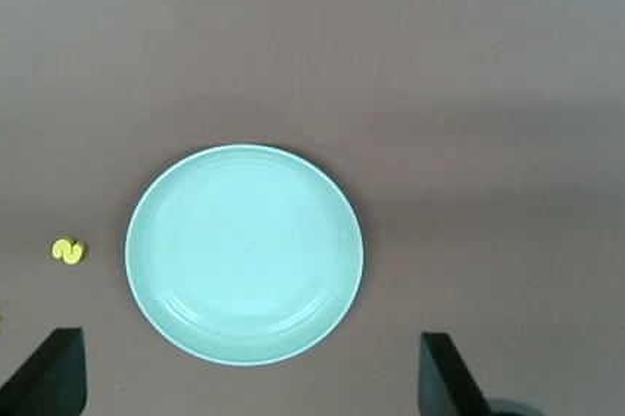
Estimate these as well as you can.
Query: To pick up the green plate at 244,255, how wide is it across? No need to be exact.
Result: about 199 mm
Query: Find the distance between the green plate at 244,255 and the camera. No need to be exact.
Result: about 497 mm
